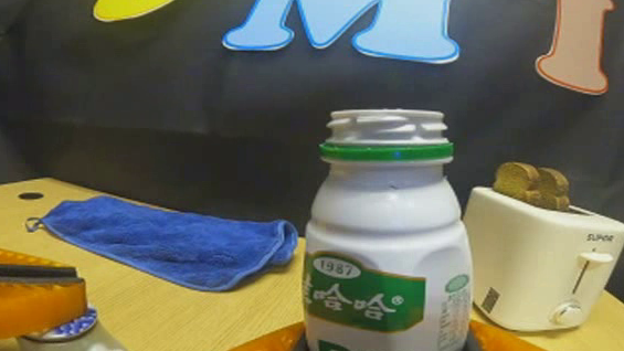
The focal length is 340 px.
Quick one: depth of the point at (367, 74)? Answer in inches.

17.8 in

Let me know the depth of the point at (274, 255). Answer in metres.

0.378 m

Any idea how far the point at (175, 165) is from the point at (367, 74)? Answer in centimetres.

35.5 cm

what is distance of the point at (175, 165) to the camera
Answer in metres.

0.546 m

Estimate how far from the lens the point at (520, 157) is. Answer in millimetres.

420 mm

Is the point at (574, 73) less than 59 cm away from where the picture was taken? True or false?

True

